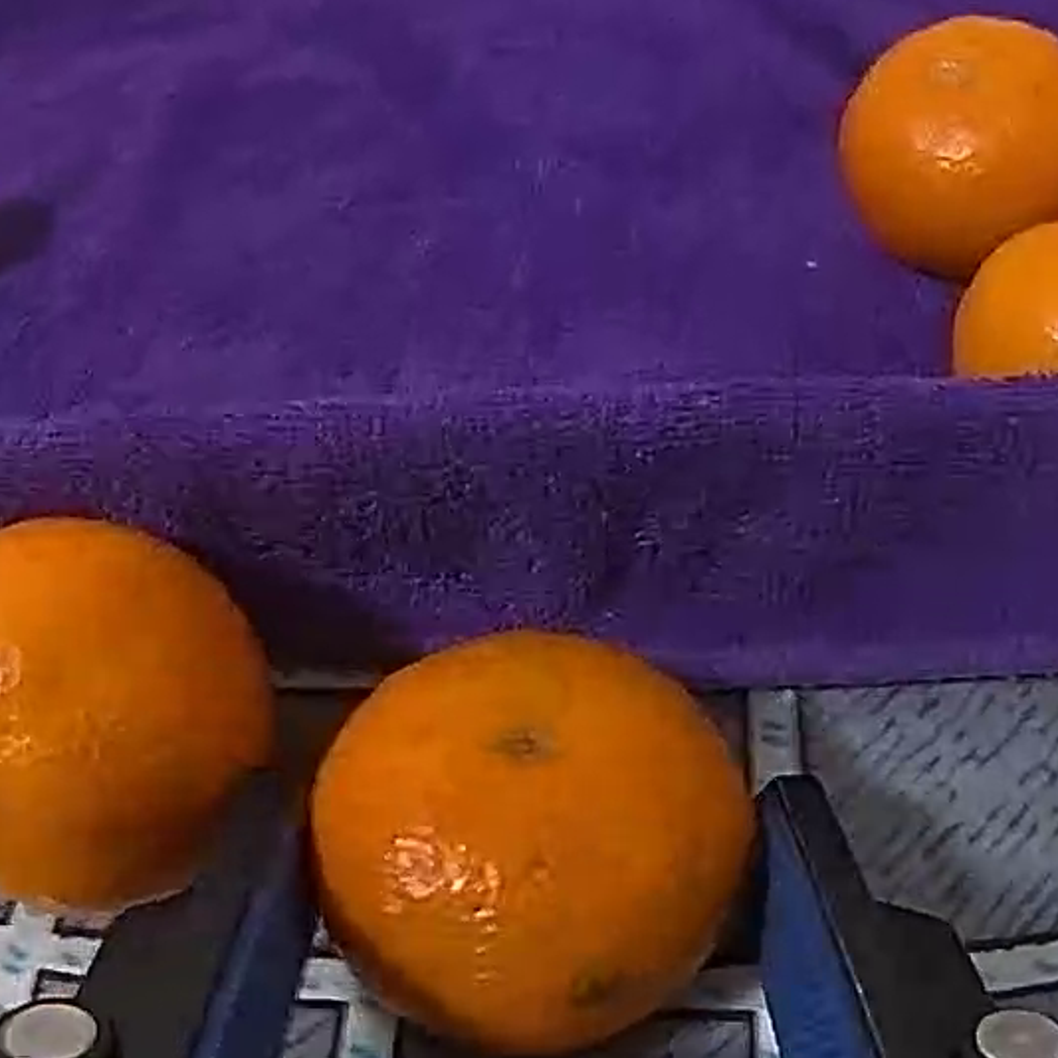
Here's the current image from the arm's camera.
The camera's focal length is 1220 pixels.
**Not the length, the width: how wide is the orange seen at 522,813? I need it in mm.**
39 mm.

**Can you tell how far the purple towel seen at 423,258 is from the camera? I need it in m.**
0.188 m.

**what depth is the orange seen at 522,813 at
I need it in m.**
0.100 m.

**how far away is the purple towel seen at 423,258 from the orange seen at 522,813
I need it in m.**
0.110 m.

